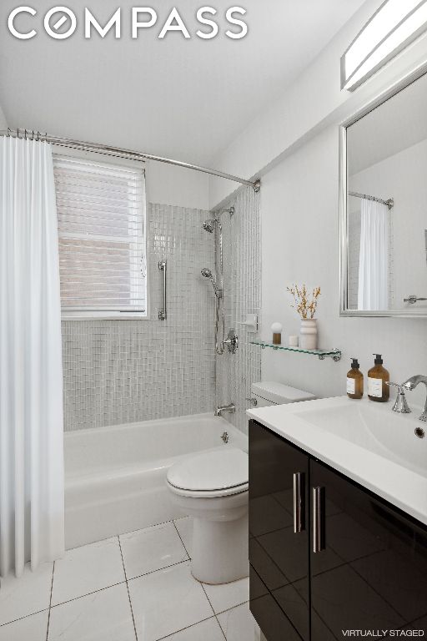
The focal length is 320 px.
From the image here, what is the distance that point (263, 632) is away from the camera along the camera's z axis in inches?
42.6

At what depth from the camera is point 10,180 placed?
1.54 m

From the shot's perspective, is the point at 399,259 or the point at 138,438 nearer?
the point at 399,259

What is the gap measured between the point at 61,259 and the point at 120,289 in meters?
0.45

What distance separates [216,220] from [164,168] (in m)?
0.58

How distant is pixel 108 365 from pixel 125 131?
1.61 m

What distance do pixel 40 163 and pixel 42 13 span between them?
1.87ft

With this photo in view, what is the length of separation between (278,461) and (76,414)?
1.81m

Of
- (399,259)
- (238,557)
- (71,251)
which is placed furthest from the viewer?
(71,251)

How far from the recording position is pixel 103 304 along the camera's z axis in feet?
7.93

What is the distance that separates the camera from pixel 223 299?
2.58 meters

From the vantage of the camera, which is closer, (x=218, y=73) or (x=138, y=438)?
(x=218, y=73)

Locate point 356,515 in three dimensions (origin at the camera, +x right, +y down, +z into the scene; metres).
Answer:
(0.31, 0.43, 0.71)

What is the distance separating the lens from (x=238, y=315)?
2.34 meters

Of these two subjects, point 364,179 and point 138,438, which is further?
point 138,438

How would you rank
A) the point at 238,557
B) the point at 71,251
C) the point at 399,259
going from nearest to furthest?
the point at 399,259
the point at 238,557
the point at 71,251

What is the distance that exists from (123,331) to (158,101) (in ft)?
4.93

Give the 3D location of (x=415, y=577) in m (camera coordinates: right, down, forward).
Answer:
(0.37, 0.47, 0.59)

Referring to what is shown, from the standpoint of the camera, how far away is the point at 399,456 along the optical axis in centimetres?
101

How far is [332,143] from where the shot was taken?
56.5 inches

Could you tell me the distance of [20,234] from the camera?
5.11 feet

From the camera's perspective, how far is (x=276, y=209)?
1854 millimetres

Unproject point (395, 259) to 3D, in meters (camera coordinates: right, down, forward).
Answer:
(0.64, -0.21, 1.14)
